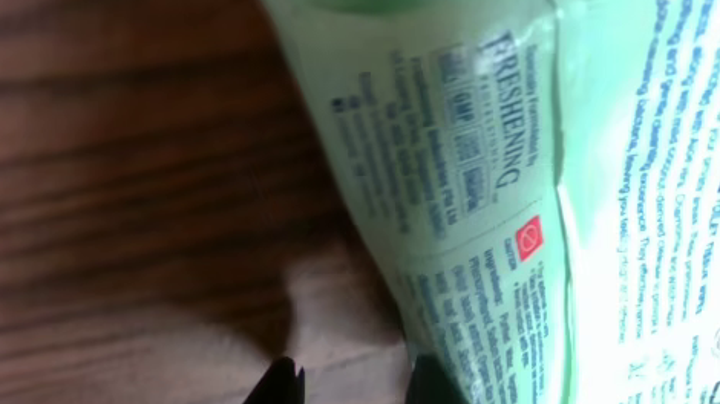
The spot at pixel x=605, y=384: how much farther than the spot at pixel x=202, y=316? Tell me briefly.
The spot at pixel x=605, y=384 is farther by 24 mm.
How far away from the viewer does the spot at pixel x=688, y=16 sit? Tell me briefly.
Looks like 80 mm.
what is distance of the spot at pixel x=149, y=245 to the camera
Tell me briefly.
Estimated at 86 mm.
What's the distance from my viewpoint to the spot at pixel x=610, y=6? Tell me briefly.
Maybe 76 mm.
